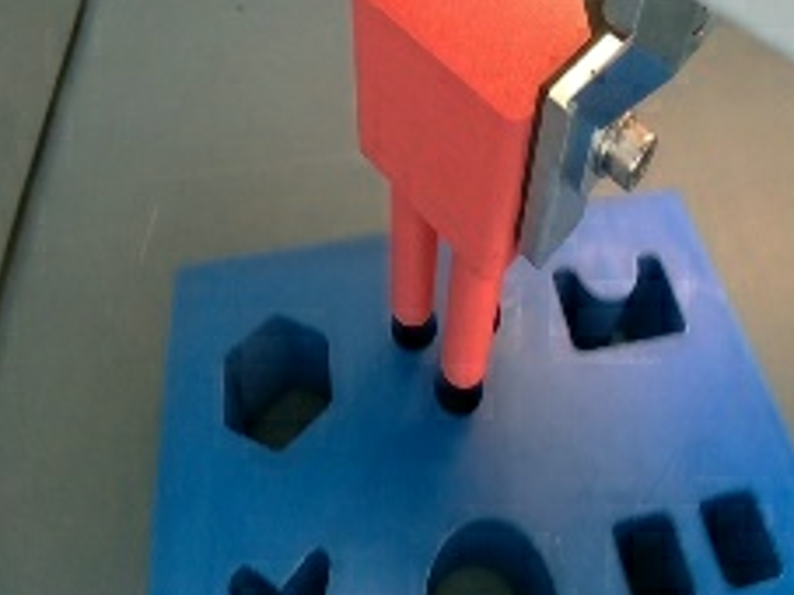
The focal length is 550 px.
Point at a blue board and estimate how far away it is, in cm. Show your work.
Position in the image: (627, 463)
Opposite edges: (162, 448), (792, 448)
Apparent size = 792 - 162 = 630 px
Actual size ≈ 23.1 cm
Distance = focal length * actual size / apparent size = 550 * 23.1 / 630 = 20.2 cm
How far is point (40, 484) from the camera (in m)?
0.234
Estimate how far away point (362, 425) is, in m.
0.200
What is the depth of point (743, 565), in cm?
20.1
